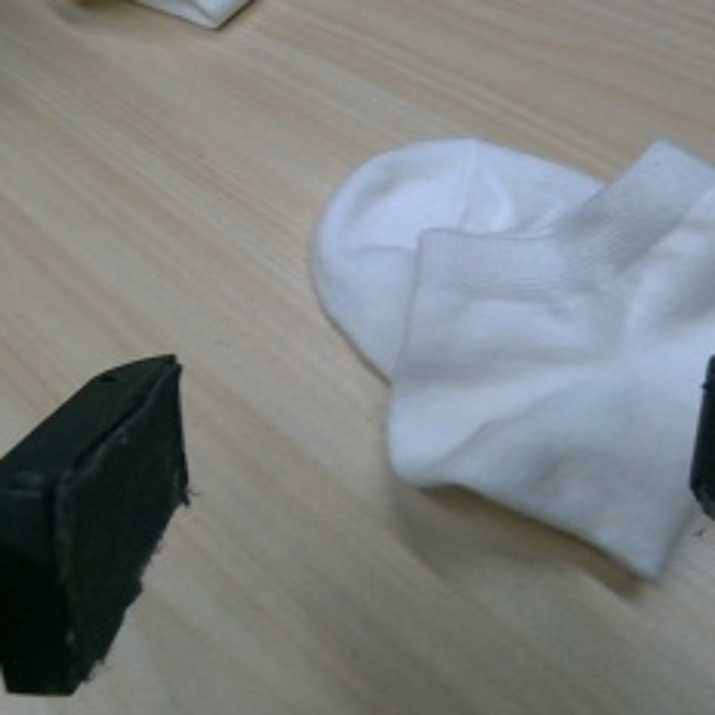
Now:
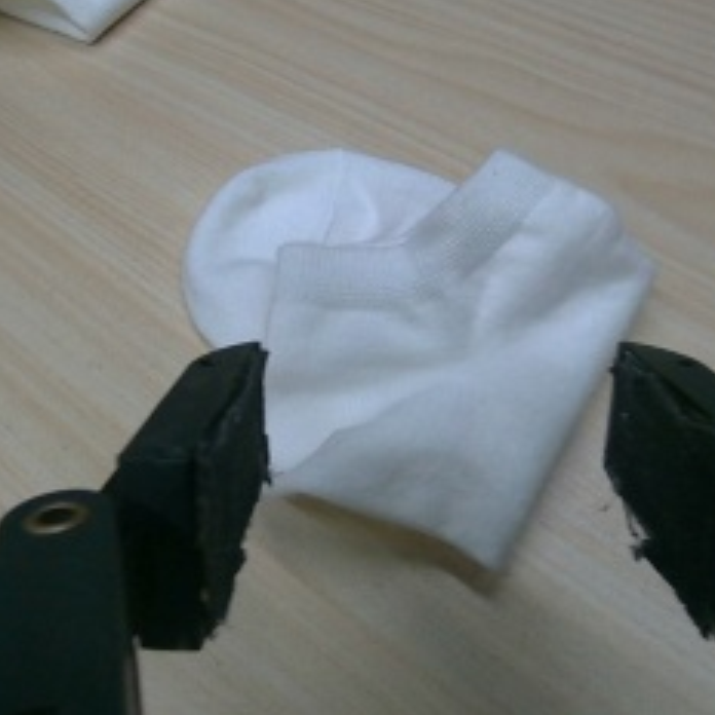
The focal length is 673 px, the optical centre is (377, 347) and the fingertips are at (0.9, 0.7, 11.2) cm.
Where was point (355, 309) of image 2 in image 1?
[501, 300]
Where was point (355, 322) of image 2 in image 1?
[501, 312]
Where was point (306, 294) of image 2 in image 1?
[452, 281]
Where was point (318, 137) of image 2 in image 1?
[446, 127]
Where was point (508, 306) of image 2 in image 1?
[666, 303]
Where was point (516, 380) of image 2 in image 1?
[671, 381]
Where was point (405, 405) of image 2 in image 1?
[556, 400]
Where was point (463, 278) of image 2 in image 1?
[619, 272]
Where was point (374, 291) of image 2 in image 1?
[521, 282]
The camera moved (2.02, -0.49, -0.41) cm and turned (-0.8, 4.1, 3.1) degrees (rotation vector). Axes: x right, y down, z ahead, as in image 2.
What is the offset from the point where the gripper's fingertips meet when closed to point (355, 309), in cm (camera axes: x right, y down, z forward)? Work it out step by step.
Same point in image 1: (501, 300)
Lens distortion: small
Corrected for the turn = (501, 300) rotated by (0.8, -4.1, -3.1) degrees = (449, 286)
Parallax in x = 449 - 355 = 94 px
Pixels from centre = 449 - 377 = 72 px
Depth = (focal length * move right - pixels from centre * move ahead) / parallax = (673 * 2.02 - 72 * (-0.41)) / 94 = (1359.46 - (-29.52)) / 94 = 1388.98 / 94 = 14.8 cm
Right of the camera = (x - centre x) * depth / focal length = (355 - 377) * 14.8 / 673 = -0.5 cm
Down from the camera = (y - centre y) * depth / focal length = (309 - 347) * 14.8 / 673 = -0.8 cm
Offset = (right, down, depth) - fingertips = (-0.5, -0.8, 14.8) - (0.9, 0.7, 11.2) = (-1.4, -1.5, 3.6) cm
If I closed now, would that point be between the fingertips? no
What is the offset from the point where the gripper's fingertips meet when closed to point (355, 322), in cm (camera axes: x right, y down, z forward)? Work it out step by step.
Same point in image 1: (501, 312)
Lens distortion: small
Corrected for the turn = (501, 312) rotated by (0.8, -4.1, -3.1) degrees = (450, 298)
Parallax in x = 450 - 355 = 95 px
Pixels from centre = 450 - 377 = 73 px
Depth = (focal length * move right - pixels from centre * move ahead) / parallax = (673 * 2.02 - 73 * (-0.41)) / 95 = (1359.46 - (-29.93)) / 95 = 1389.39 / 95 = 14.6 cm
Right of the camera = (x - centre x) * depth / focal length = (355 - 377) * 14.6 / 673 = -0.5 cm
Down from the camera = (y - centre y) * depth / focal length = (322 - 347) * 14.6 / 673 = -0.5 cm
Offset = (right, down, depth) - fingertips = (-0.5, -0.5, 14.6) - (0.9, 0.7, 11.2) = (-1.4, -1.2, 3.4) cm
If I closed now, would that point be between the fingertips? no
